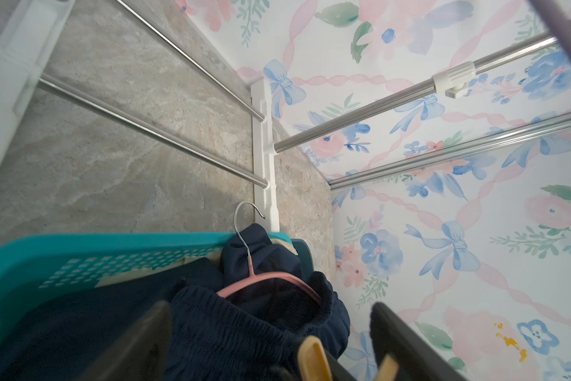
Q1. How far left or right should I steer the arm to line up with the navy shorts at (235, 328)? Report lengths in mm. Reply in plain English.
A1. To be in line with the navy shorts at (235, 328), the fingertips should slide 31 mm left.

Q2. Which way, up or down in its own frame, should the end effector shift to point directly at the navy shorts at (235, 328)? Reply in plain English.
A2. To aim directly at the navy shorts at (235, 328), the end effector must shift, in its own frame, down.

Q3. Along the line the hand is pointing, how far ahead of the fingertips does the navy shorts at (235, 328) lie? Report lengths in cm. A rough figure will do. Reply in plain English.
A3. Depth-wise, along the approach, the navy shorts at (235, 328) lies in front of the fingers by 5 cm.

